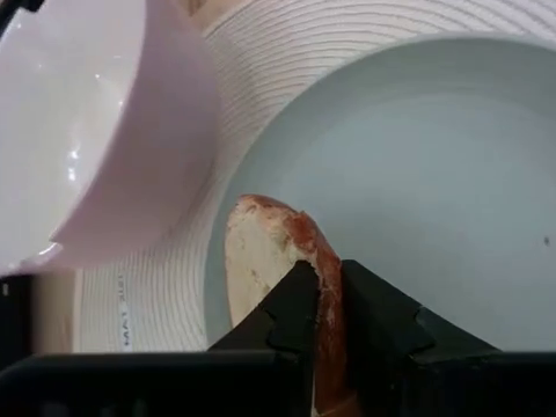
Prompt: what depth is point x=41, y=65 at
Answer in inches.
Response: It's about 10.1 in away.

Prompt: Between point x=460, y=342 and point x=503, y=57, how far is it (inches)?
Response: My estimate is 5.8 in.

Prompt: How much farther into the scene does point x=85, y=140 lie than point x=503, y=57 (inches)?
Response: The gap is 4.5 in.

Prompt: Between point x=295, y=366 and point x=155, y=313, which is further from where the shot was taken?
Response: My answer is point x=155, y=313.

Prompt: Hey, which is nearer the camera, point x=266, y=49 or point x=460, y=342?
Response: Pretty sure it's point x=460, y=342.

